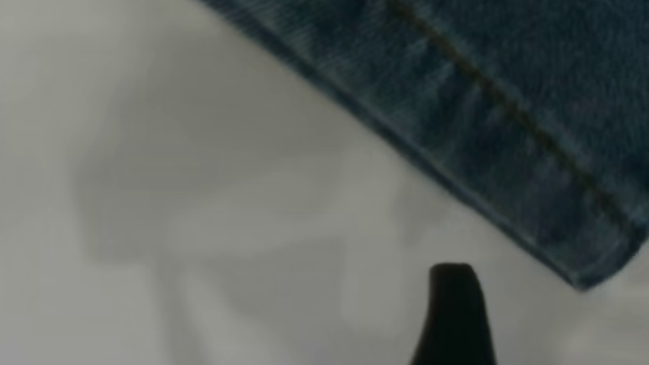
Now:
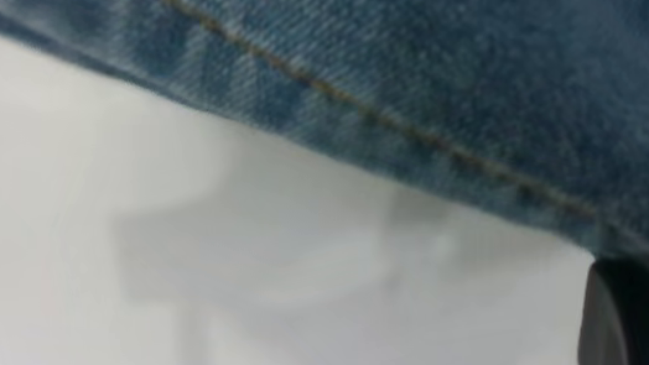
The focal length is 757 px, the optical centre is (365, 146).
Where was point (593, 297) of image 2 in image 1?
on the gripper
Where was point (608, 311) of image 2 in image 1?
on the gripper
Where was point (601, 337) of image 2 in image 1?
on the gripper
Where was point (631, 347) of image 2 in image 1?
on the gripper
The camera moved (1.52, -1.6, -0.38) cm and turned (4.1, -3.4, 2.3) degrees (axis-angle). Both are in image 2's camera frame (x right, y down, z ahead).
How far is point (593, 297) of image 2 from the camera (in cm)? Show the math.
Same point in image 1: it moves with the camera, so can't triangulate
Estimated depth ~ 12.2 cm
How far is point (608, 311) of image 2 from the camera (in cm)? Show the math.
Same point in image 1: it moves with the camera, so can't triangulate
Estimated depth ~ 11.3 cm
